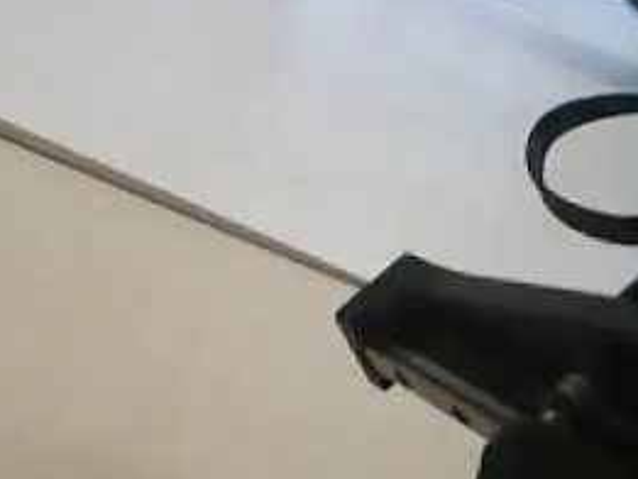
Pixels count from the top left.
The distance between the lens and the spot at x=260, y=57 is 97.9cm.
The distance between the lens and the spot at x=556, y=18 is 132.4cm.
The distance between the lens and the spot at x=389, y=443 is 61.7cm.
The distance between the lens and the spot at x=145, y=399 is 58.0cm.
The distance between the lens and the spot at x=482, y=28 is 121.7cm.
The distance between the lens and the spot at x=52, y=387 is 56.3cm.
